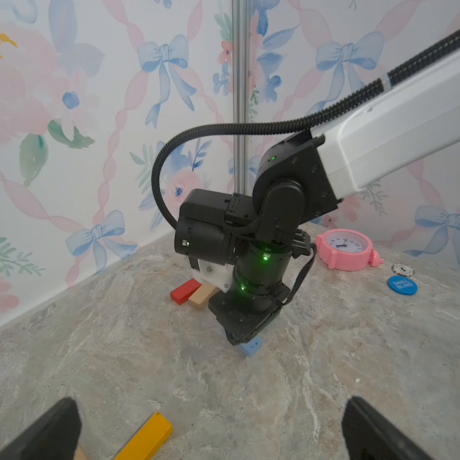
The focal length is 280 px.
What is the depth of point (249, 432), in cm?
35.5
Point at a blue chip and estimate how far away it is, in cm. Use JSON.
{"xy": [403, 285], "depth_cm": 54.7}
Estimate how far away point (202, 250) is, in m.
0.291
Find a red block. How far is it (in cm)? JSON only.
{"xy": [184, 292], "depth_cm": 55.3}
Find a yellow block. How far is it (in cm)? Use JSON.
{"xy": [134, 456], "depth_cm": 32.7}
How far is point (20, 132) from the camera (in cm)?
48.0
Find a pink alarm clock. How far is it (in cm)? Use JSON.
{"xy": [346, 251], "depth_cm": 61.0}
